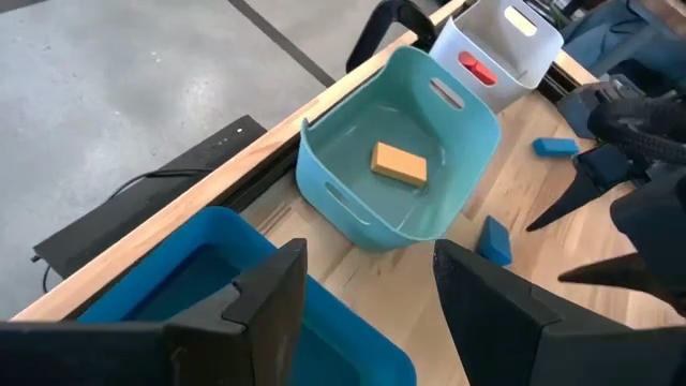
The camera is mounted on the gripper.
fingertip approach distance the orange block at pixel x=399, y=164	27 centimeters
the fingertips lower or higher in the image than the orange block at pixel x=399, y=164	lower
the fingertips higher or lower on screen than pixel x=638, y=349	higher
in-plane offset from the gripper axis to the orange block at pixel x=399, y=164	right: 5 centimeters; down: 4 centimeters
